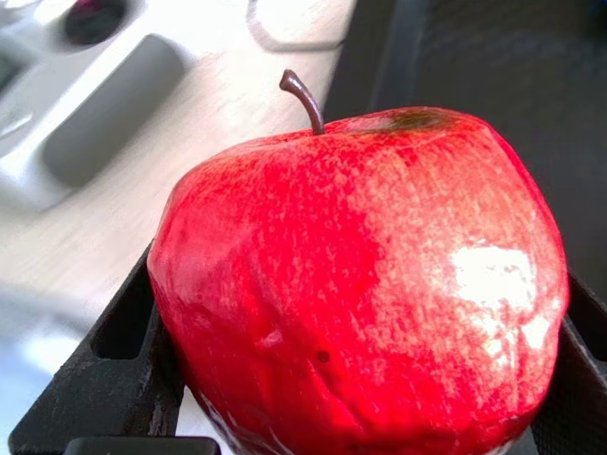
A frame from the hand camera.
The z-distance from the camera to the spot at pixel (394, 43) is 0.258 m.
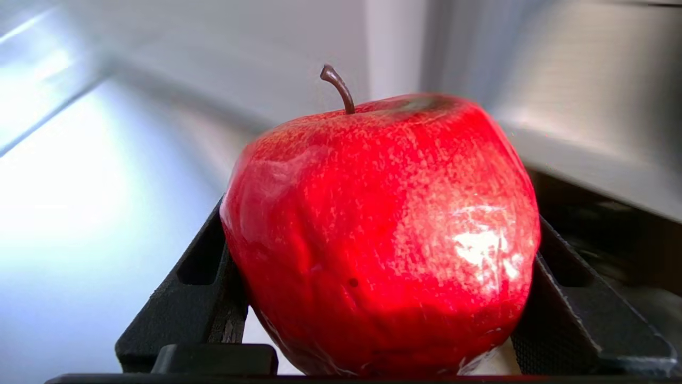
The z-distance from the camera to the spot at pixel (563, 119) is 0.296 m.
